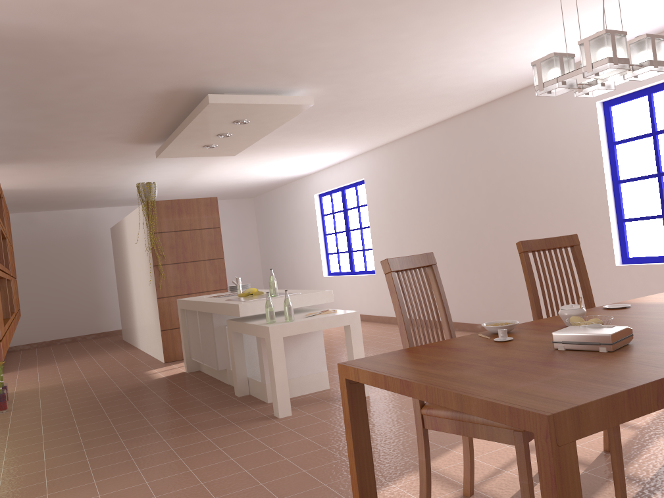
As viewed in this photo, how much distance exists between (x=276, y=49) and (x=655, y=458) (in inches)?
125

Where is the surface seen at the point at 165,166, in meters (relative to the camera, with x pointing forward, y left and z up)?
(7.69, 2.19, 1.09)

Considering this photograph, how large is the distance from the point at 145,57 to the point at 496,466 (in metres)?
3.17

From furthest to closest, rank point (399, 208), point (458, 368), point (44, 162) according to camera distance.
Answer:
point (399, 208)
point (44, 162)
point (458, 368)

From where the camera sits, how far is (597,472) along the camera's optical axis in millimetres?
2598

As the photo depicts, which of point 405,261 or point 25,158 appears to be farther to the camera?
point 25,158

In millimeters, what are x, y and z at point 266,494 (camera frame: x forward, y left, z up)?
(2785, 314, -1171)

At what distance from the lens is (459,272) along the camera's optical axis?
692 cm

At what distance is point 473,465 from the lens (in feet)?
8.20

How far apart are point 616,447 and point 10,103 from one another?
14.7 ft

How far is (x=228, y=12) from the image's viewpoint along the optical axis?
3224 mm

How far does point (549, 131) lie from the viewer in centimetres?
554

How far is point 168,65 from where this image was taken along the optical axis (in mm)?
3949

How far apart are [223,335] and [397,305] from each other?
3.45m

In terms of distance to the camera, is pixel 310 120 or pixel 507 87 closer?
pixel 507 87

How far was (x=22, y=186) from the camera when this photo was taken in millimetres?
7956

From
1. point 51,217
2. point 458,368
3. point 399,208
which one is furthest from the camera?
point 51,217

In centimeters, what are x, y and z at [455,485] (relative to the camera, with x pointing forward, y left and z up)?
(263, -56, -107)

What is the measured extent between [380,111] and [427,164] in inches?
57.1

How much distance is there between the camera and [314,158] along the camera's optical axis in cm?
846

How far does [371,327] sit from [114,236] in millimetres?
4832

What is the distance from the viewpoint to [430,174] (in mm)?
7202

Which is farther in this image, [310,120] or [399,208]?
[399,208]
